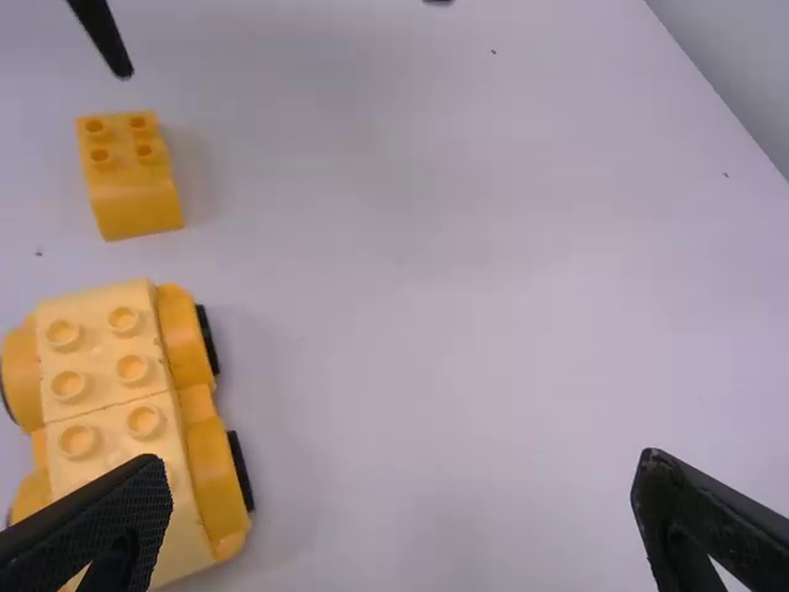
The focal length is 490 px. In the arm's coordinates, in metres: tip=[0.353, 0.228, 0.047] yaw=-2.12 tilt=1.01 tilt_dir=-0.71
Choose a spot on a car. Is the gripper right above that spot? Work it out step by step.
Car: pixel (125, 408)
Going straight down, the gripper lands at: (342, 525)
Error right in the image ≈ -0.068 m
Error up in the image ≈ 0.024 m
Image right, in the arm's axes = (cos(yaw), sin(yaw)) = (cos(-2.12), sin(-2.12)) = (-0.522, -0.853)
Image up, in the arm's axes = (-sin(yaw), cos(yaw)) = (0.853, -0.522)
Move = error right × image right + error up × image up = -0.068 × (-0.522, -0.853) + 0.024 × (0.853, -0.522) = (0.056, 0.045) m
Goal = tip + move = (0.353, 0.228) + (0.056, 0.045) = (0.409, 0.273) m
Length of the move = √(0.056² + 0.045²) = 0.072 m
Lined up (within 0.02 m)? 0.072 ≥ 0.02, so no
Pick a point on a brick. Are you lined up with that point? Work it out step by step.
Brick: pixel (130, 185)
Going straight down, the gripper lands at: (342, 525)
Error right in the image ≈ -0.094 m
Error up in the image ≈ 0.119 m
Image right, in the arm's axes = (cos(yaw), sin(yaw)) = (cos(-2.12), sin(-2.12)) = (-0.522, -0.853)
Image up, in the arm's axes = (-sin(yaw), cos(yaw)) = (0.853, -0.522)
Move = error right × image right + error up × image up = -0.094 × (-0.522, -0.853) + 0.119 × (0.853, -0.522) = (0.151, 0.018) m
Goal = tip + move = (0.353, 0.228) + (0.151, 0.018) = (0.504, 0.246) m
Length of the move = √(0.151² + 0.018²) = 0.152 m
Lined up (within 0.02 m)? 0.152 ≥ 0.02, so no
